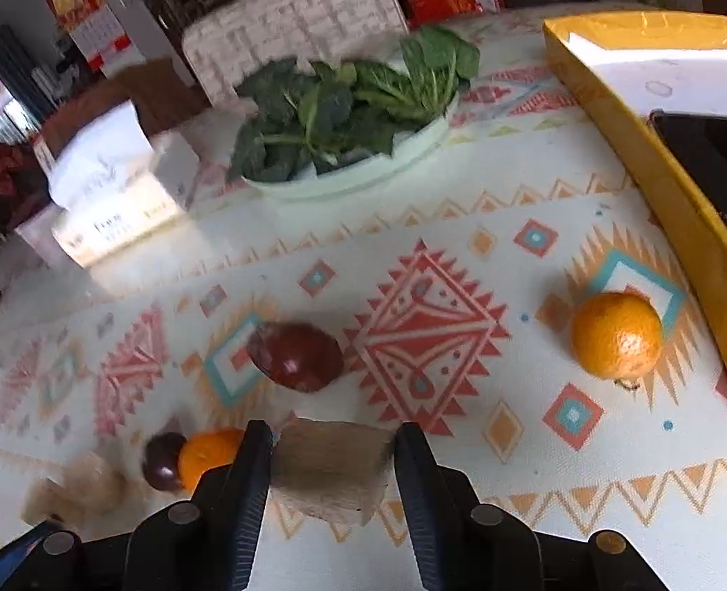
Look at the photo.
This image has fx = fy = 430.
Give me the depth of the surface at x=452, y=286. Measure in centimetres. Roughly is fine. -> roughly 19 centimetres
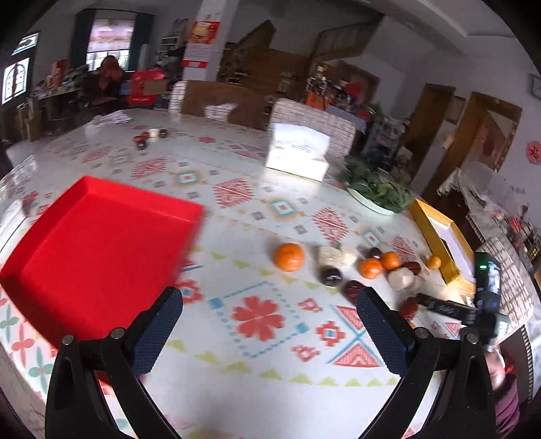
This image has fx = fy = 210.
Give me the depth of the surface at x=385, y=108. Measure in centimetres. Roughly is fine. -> roughly 359 centimetres
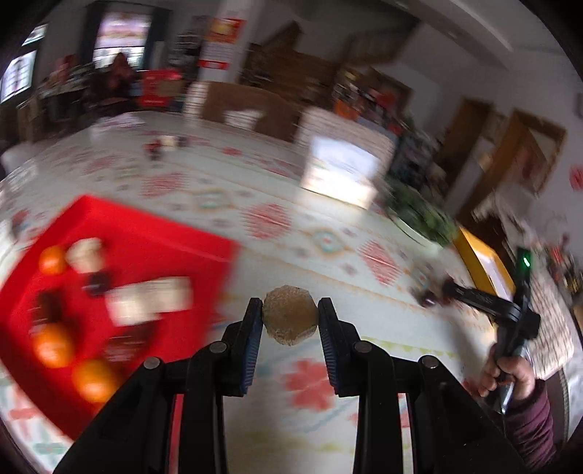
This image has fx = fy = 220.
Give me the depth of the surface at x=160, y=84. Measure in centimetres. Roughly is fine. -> roughly 173 centimetres
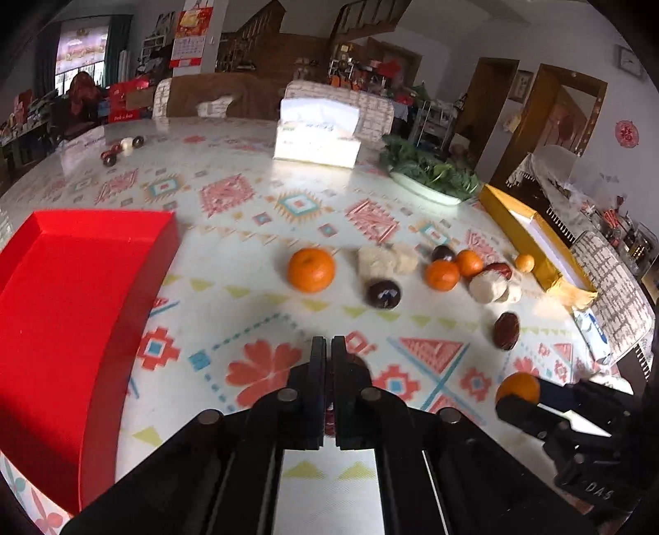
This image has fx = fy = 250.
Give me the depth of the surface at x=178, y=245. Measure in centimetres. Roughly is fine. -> roughly 20 centimetres
